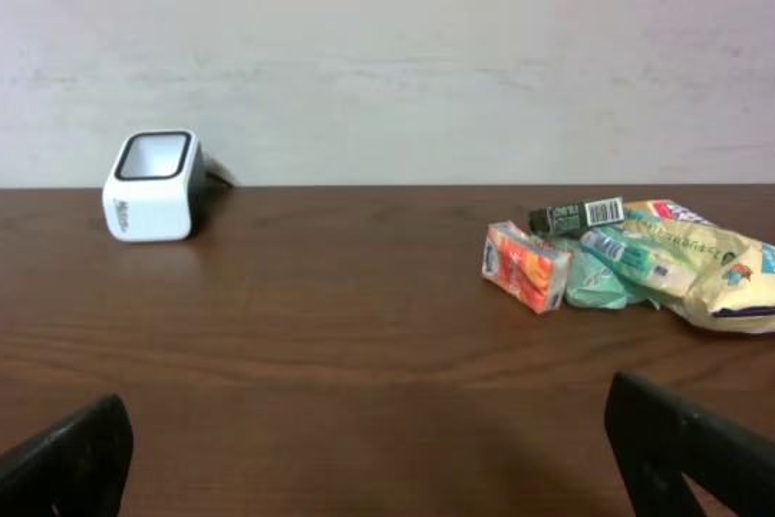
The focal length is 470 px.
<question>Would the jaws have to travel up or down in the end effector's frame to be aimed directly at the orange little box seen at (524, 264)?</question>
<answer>down</answer>
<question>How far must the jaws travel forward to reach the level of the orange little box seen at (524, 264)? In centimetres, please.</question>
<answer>26.2</answer>
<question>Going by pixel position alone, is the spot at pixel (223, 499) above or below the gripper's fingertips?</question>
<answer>below</answer>
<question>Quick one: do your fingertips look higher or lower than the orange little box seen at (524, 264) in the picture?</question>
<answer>lower</answer>
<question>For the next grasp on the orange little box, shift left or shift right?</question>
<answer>right</answer>
